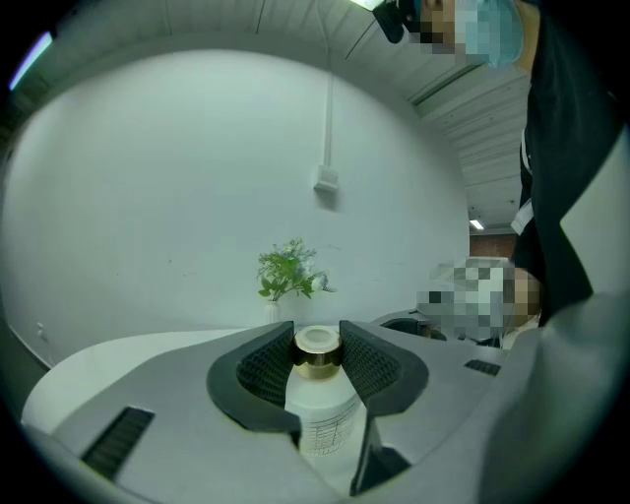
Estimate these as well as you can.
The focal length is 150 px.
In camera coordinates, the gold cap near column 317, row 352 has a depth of nine centimetres.
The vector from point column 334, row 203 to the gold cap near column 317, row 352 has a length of sixty centimetres.
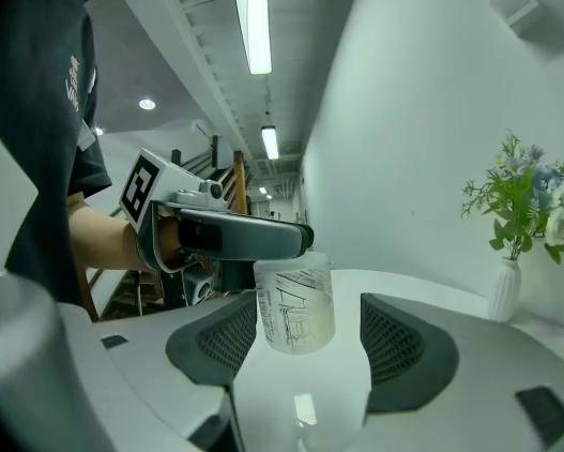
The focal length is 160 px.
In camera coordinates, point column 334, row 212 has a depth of one hundred fifty-two centimetres.
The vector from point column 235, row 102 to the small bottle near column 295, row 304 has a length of two hundred sixty-three centimetres.
